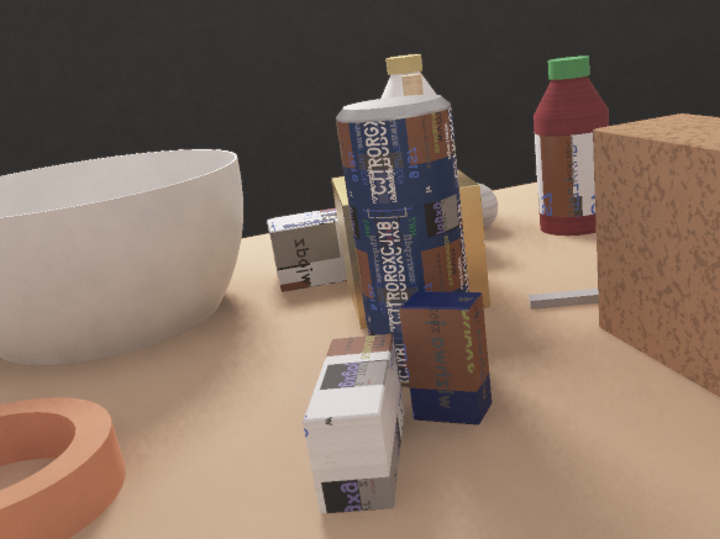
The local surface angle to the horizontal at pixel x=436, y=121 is 90°.
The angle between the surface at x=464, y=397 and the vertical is 0°.
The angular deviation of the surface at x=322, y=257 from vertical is 0°.
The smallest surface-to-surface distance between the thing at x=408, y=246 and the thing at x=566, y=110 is 21.9 cm.
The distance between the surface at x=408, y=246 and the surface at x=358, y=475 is 11.6 cm.
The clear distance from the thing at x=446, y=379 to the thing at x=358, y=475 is 0.5 cm.
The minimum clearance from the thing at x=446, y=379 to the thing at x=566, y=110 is 27.9 cm.
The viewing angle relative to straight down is 74°.
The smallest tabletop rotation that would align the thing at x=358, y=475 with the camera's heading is 8°.
